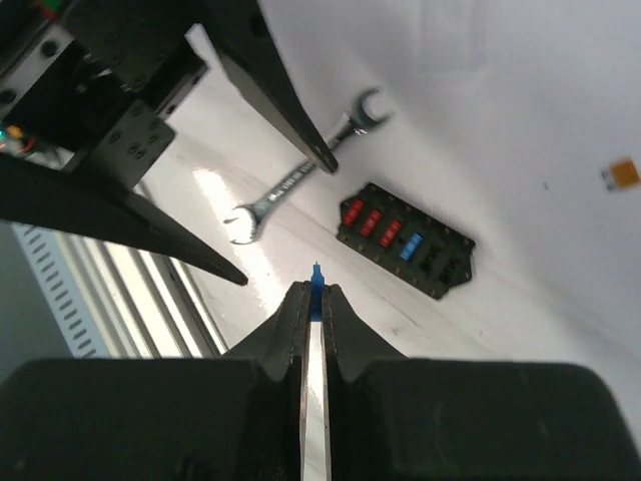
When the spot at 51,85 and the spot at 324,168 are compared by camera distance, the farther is the spot at 324,168.
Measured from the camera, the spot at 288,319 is 0.102 m away.
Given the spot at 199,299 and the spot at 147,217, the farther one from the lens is the spot at 199,299.
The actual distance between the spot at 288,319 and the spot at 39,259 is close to 0.406 m.
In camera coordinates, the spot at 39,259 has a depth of 0.396 m.
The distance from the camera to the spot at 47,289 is 0.393 m.
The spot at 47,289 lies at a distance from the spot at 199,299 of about 0.171 m.
